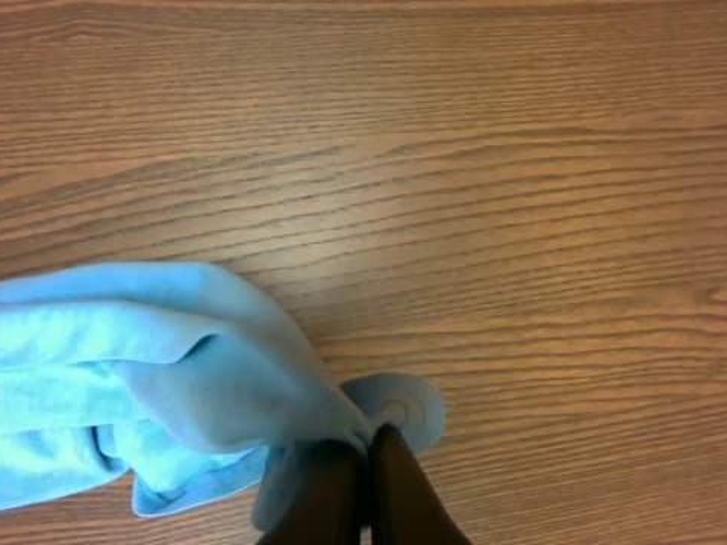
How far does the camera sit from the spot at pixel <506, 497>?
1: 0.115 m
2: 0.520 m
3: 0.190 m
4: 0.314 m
4
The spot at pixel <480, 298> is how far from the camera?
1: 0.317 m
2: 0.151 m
1
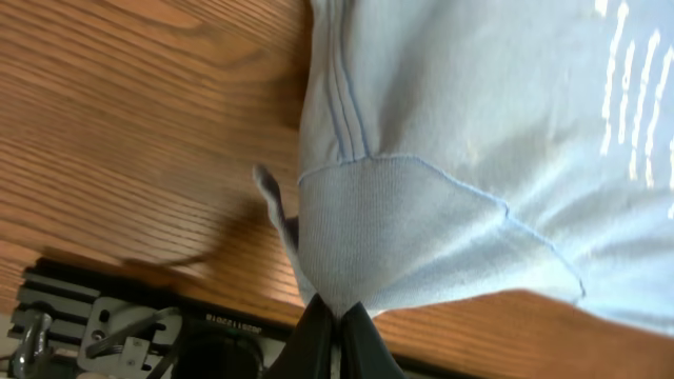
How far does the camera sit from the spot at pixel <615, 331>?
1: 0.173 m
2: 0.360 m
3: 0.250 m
2
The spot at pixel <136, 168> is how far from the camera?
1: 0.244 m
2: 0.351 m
1
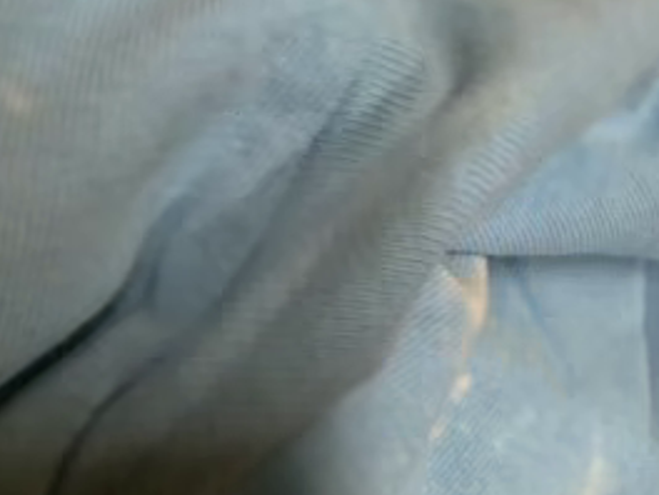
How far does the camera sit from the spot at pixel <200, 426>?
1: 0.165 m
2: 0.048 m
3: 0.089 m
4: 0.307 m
3
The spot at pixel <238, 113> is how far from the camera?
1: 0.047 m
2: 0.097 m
2
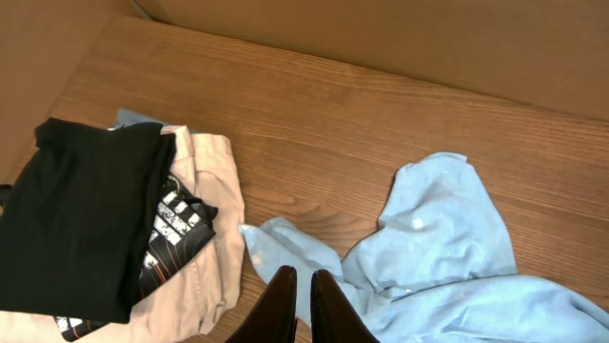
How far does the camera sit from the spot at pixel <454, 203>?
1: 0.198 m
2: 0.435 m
2
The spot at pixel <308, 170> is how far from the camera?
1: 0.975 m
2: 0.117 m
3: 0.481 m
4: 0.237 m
3
